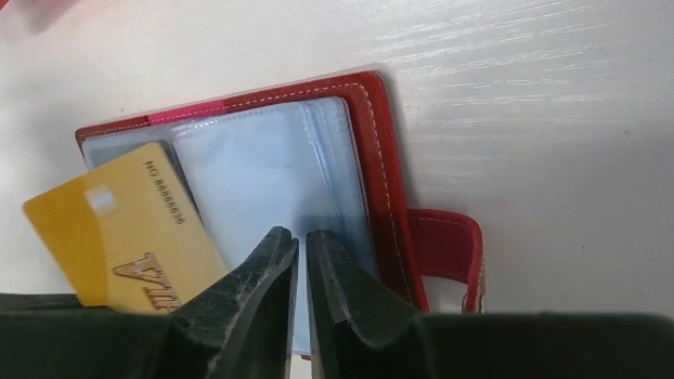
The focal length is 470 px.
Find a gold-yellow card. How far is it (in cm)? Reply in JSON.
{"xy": [117, 226], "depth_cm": 16.9}
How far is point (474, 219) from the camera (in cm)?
12.7
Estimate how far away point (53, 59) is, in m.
0.211
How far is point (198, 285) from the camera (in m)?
0.179
